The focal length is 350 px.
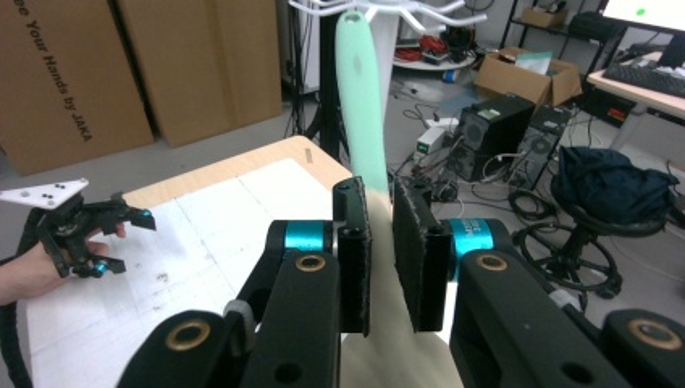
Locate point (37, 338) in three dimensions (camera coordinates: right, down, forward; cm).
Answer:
(-40.1, 19.2, 46.0)

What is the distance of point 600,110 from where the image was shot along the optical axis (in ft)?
8.502

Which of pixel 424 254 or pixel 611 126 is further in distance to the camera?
pixel 611 126

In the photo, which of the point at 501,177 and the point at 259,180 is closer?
the point at 259,180

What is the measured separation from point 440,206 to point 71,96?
1.847 m

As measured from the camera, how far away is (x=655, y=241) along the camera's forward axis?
5.314ft

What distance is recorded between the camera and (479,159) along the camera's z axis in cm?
179.0

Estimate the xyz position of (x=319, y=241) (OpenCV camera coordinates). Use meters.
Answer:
(-0.005, 0.011, 0.080)

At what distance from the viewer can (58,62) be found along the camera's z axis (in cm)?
154.9

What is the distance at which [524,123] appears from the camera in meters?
1.816

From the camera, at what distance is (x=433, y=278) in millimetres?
78

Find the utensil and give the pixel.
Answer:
[361,122]

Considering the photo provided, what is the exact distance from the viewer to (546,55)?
2.577 m

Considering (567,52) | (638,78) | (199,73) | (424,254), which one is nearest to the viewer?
(424,254)

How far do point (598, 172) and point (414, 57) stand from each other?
218.1 cm

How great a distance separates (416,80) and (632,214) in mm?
2259

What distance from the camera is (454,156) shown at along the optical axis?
191.0cm

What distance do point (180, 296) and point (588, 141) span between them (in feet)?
8.527
